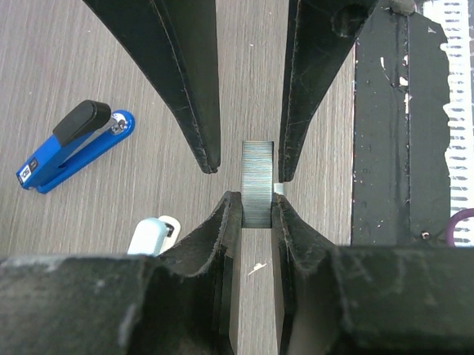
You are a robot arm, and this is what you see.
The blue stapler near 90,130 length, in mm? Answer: Approximately 139 millimeters.
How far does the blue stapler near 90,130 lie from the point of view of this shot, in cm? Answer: Approximately 36.2 centimeters.
